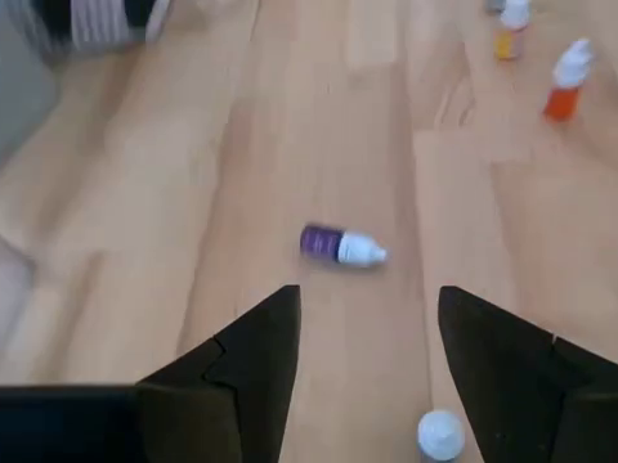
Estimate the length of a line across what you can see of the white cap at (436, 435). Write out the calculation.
Actual size: about 1.7 cm
Edges: (419, 435), (464, 435)
Size in the image = 464 - 419 = 45 px
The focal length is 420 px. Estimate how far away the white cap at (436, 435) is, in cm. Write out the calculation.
Distance = focal length * actual size / size in the image = 420 * 1.7 / 45 = 15.9 cm
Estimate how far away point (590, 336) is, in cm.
20.8
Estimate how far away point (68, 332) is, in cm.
26.0
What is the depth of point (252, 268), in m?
0.26
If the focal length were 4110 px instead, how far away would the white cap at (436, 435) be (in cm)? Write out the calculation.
Distance = focal length * actual size / size in the image = 4110 * 1.7 / 45 = 155.3 cm
